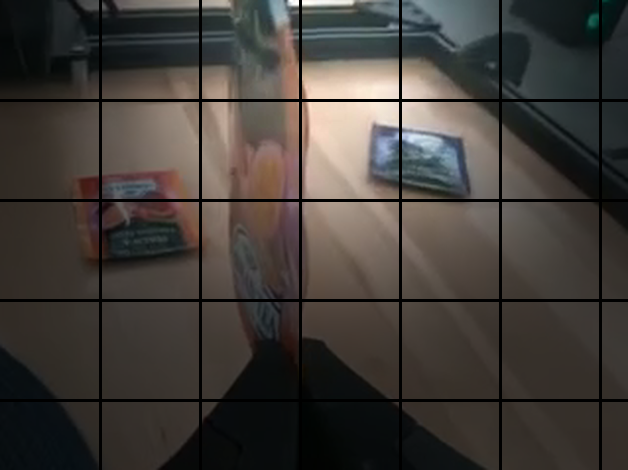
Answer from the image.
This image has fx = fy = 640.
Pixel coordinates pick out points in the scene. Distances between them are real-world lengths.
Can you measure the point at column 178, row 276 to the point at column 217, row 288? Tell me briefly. I get 2.2 centimetres.
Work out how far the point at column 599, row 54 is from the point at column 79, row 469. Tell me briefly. Around 337.0 centimetres.
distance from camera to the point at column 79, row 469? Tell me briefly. The point at column 79, row 469 sits about 22.8 centimetres away.
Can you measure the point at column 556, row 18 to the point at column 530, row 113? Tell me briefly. About 300.4 centimetres.
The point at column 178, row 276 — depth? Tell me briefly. The point at column 178, row 276 sits about 32.3 centimetres away.
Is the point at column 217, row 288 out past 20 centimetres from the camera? yes
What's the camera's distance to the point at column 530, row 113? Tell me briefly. That's 50.6 centimetres.
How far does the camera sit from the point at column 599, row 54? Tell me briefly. Approximately 316.3 centimetres.
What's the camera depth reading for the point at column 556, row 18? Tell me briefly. It's about 320.4 centimetres away.
